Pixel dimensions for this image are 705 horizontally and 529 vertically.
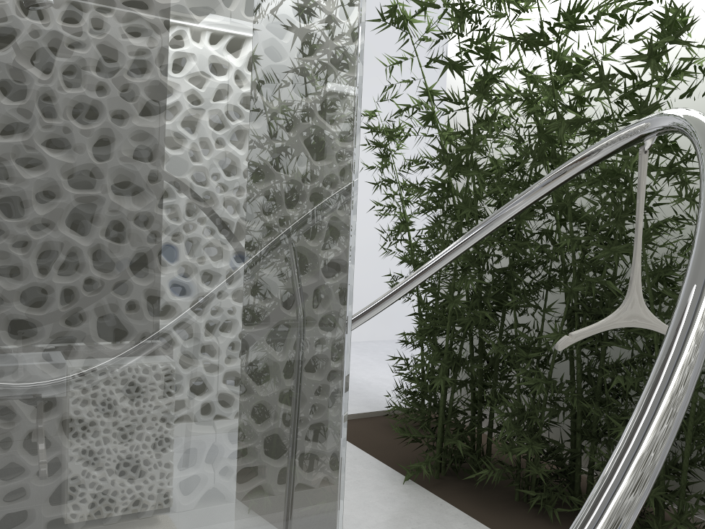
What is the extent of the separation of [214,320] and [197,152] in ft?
1.27

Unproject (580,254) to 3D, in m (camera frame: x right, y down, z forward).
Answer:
(1.37, -0.06, 3.83)

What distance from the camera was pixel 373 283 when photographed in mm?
9866

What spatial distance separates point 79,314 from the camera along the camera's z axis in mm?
1353

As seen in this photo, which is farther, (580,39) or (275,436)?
(580,39)

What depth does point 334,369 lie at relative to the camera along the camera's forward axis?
1.66 metres

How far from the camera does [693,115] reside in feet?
4.55

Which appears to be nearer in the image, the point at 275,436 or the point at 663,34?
the point at 275,436

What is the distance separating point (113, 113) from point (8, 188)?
258mm

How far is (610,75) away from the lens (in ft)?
11.0

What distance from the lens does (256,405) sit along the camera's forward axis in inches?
61.5

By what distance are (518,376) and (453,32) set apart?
6.68 ft

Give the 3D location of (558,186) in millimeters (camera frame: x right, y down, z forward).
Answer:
(695, -262, 2153)

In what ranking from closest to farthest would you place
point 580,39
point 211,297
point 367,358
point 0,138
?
point 0,138 → point 211,297 → point 580,39 → point 367,358

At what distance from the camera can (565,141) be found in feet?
13.8

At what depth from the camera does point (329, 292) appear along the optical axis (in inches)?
64.7

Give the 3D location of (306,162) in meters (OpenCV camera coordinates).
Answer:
(-0.11, -0.25, 1.59)

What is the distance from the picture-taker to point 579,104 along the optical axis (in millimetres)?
3557

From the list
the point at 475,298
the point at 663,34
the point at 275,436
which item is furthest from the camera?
the point at 475,298

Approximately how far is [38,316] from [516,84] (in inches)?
185

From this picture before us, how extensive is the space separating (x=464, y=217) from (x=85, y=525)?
351 centimetres

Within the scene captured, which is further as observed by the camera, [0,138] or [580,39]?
[580,39]

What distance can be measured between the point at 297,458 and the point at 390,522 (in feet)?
7.34
